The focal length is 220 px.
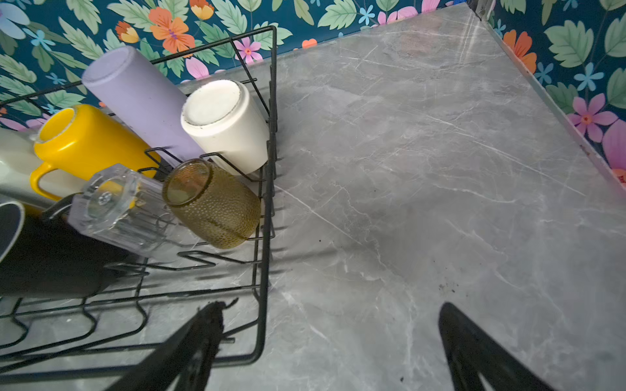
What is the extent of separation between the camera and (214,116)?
0.233 meters

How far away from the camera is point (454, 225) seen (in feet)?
0.795

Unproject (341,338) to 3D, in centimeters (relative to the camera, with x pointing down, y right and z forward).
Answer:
(14.0, 1.4, 21.7)

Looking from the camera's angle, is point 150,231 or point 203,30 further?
point 203,30

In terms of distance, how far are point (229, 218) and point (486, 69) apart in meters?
0.404

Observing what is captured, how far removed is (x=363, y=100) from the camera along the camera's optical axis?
13.67 inches

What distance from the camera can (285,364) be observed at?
217 millimetres

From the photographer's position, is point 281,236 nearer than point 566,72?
Yes

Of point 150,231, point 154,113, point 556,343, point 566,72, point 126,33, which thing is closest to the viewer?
point 556,343

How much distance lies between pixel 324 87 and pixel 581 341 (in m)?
0.409

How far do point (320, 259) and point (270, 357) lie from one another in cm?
10.3

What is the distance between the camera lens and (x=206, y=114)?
0.237 meters

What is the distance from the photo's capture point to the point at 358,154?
306 millimetres

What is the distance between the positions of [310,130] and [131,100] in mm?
213

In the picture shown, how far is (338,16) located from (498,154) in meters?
0.377

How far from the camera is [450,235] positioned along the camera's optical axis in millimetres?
239

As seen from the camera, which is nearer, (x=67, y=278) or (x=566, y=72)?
(x=67, y=278)

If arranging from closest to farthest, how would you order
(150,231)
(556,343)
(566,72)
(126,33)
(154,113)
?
(556,343)
(150,231)
(154,113)
(566,72)
(126,33)

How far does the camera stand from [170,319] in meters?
0.259

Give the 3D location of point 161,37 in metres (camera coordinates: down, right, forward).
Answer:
(-0.280, -0.329, 0.433)

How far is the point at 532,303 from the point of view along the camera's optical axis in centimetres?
20.1

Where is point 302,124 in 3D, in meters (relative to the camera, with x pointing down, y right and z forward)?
(-0.096, -0.039, 0.350)

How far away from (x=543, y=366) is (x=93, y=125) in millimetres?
507
